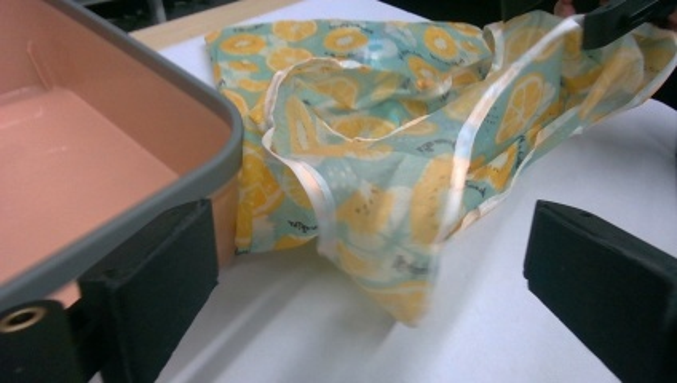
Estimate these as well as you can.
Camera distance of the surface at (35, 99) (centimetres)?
28.4 centimetres from the camera.
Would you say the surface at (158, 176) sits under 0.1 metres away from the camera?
no
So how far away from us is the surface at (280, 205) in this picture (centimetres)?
It's about 18.7 centimetres away.
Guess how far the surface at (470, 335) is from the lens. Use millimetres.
200 millimetres.
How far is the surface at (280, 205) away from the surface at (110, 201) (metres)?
I'd say 0.126 metres.
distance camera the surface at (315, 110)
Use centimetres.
About 29.7 centimetres.
